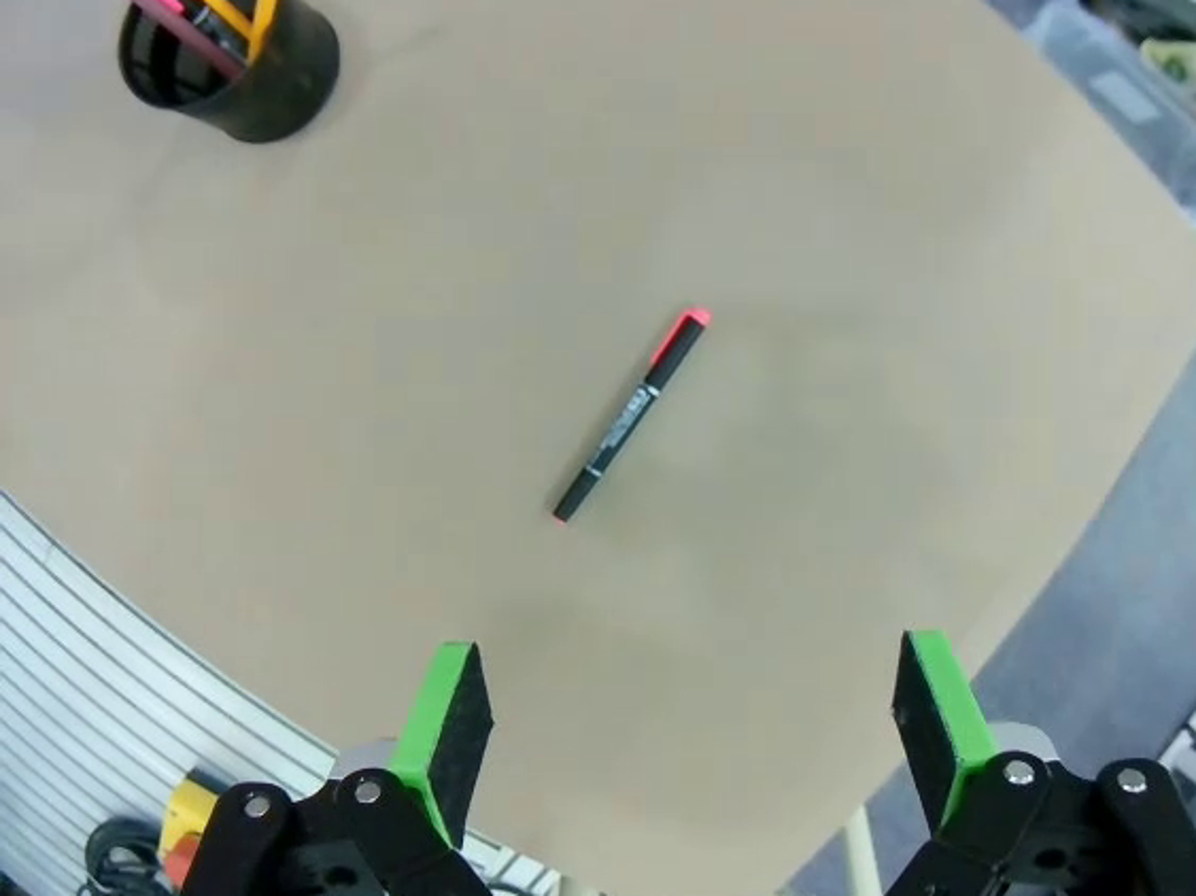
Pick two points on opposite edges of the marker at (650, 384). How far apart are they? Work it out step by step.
Actual span ~ 13.3 cm
Edge pixels: (559, 521), (700, 309)
Apparent span = sqrt((700 - 559)**2 + (521 - 309)**2) = 255 px
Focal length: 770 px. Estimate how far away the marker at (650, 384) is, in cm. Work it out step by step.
Distance = focal length * actual span / apparent span = 770 * 13.3 / 255 = 40.2 cm
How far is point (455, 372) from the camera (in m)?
0.391
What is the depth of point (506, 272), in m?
0.384
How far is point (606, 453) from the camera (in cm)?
39.9
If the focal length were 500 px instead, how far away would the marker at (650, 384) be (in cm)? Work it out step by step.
Distance = focal length * actual span / apparent span = 500 * 13.3 / 255 = 26.1 cm
